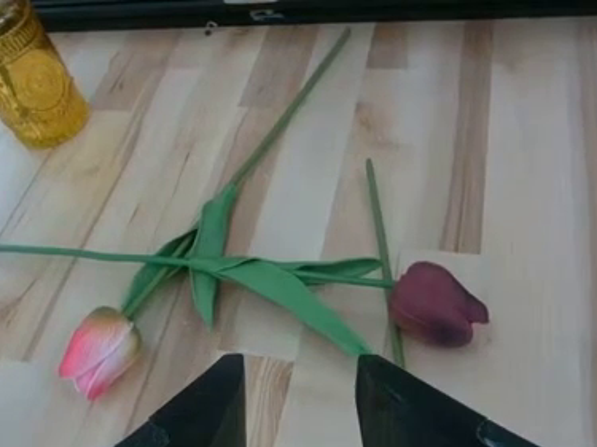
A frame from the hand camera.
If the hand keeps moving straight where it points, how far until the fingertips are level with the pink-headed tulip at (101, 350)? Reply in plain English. 14.1 centimetres in the pointing direction.
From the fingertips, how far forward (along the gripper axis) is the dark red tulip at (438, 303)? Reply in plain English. Something like 13.0 centimetres.
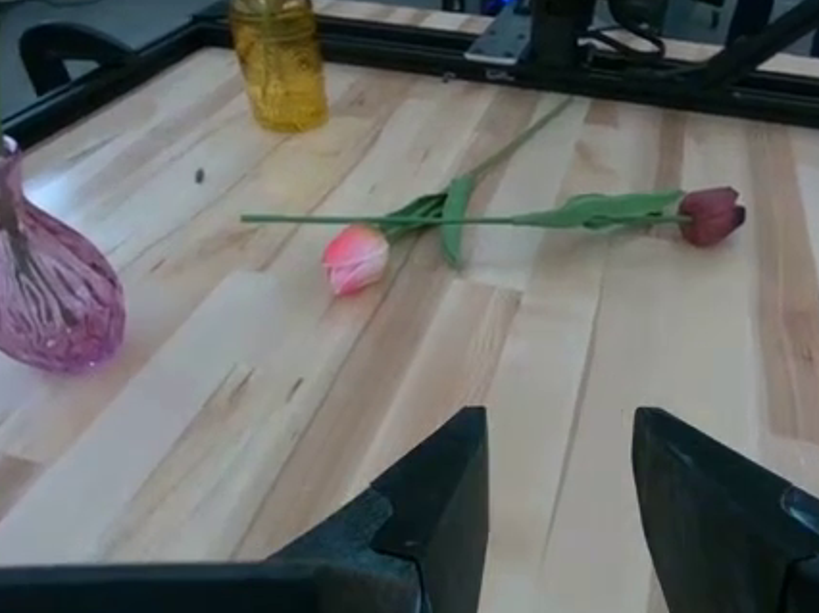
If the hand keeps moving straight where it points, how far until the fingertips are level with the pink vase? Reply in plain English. 16.7 centimetres in the pointing direction.
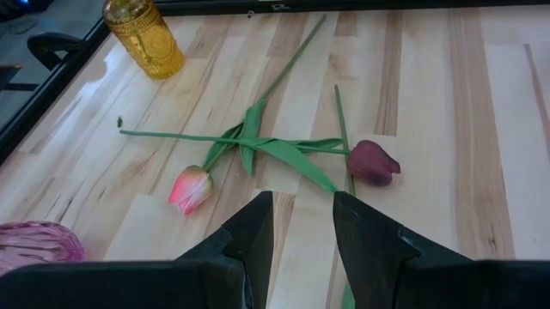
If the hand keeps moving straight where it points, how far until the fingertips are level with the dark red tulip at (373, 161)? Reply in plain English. 13.1 centimetres in the pointing direction.
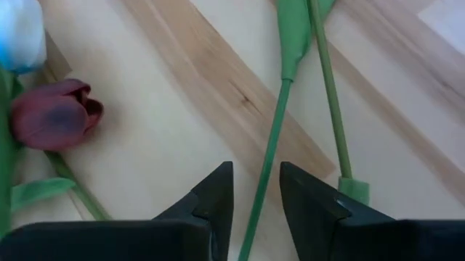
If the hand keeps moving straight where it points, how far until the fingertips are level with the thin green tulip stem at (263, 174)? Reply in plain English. 1.2 centimetres in the pointing direction.
